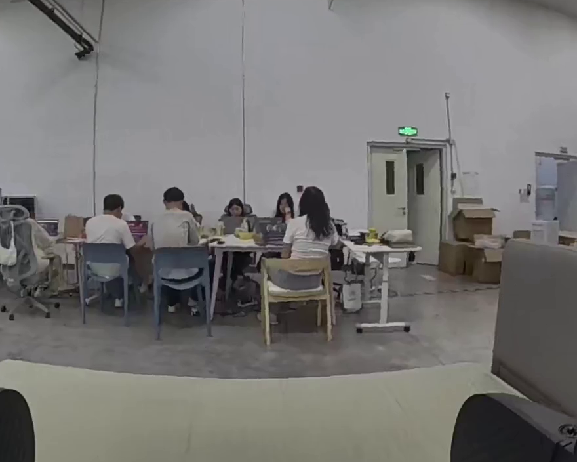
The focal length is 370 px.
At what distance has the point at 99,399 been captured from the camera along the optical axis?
1.067 m

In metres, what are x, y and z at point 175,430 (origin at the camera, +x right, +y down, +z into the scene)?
(-0.315, 0.586, 0.958)

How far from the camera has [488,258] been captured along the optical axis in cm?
494.2

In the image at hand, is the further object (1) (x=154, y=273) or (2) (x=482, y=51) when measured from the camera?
(2) (x=482, y=51)

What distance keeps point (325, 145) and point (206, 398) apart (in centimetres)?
535.5

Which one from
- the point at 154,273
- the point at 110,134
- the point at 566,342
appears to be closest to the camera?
the point at 566,342

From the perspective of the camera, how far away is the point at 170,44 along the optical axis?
565.2 cm

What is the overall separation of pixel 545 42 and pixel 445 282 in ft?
19.727

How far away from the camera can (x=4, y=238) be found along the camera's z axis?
2.899m

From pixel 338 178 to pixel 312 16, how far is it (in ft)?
9.573

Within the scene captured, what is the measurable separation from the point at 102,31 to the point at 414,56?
5.683 metres

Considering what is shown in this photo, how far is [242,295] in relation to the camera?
14.555 ft

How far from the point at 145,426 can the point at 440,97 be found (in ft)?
22.431

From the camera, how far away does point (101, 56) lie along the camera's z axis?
18.164ft

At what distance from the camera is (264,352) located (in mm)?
2807

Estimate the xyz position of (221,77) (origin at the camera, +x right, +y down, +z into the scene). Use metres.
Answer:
(-1.073, -2.566, 5.794)

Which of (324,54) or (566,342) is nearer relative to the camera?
(566,342)

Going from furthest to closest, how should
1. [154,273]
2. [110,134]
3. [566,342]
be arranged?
[110,134] > [154,273] > [566,342]

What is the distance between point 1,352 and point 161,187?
3992 mm

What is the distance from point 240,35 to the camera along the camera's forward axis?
5.760 m

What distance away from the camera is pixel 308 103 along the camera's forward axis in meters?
5.975

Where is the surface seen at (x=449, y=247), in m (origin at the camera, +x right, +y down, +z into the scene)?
(2.679, 0.281, 5.876)
